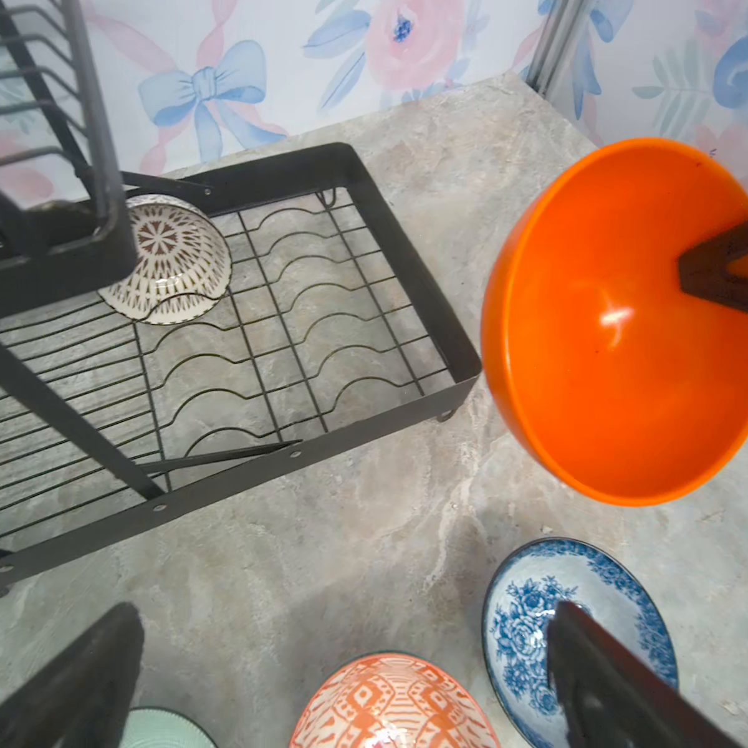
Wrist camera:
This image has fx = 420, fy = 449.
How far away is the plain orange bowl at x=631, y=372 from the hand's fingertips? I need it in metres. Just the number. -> 0.150
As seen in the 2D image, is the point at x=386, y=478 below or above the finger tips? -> above
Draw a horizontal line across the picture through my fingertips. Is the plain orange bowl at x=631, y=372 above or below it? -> above
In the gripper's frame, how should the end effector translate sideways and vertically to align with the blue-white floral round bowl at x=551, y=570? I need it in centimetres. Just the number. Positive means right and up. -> (+15.1, -15.9)
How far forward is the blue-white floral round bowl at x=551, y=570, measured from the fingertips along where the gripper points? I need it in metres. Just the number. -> 0.149
